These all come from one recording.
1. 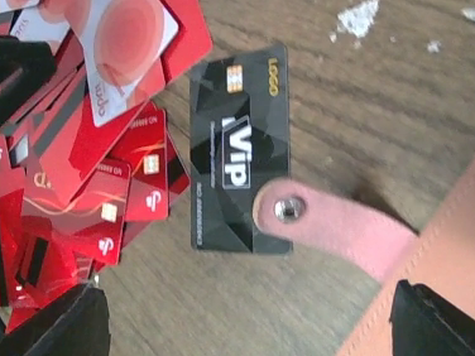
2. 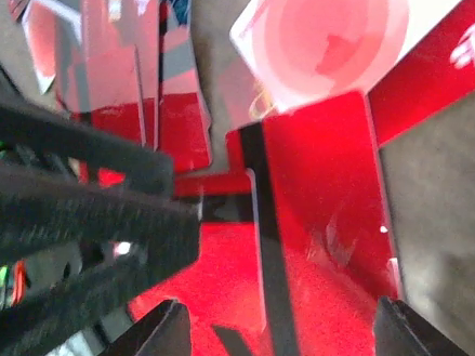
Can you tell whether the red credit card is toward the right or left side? right
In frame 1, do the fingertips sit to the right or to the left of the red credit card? right
